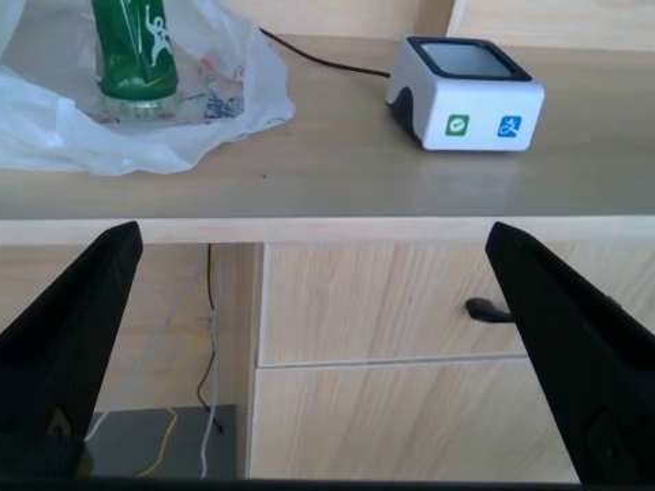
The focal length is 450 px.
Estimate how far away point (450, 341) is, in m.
0.39
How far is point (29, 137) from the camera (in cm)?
26.4
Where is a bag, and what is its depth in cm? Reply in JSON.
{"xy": [14, 115], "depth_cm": 25.1}
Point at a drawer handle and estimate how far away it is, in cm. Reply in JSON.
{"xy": [483, 313], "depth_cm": 35.6}
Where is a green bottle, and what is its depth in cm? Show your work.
Location: (138, 77)
Opposite edges: (98, 61), (172, 56)
Span in the image = sqrt((172 - 98)^2 + (61 - 56)^2) = 74 px
Physical span ≈ 6.1 cm
Distance = focal length * physical span / span in the image = 450 * 6.1 / 74 = 37.1 cm
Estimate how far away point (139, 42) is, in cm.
35.2
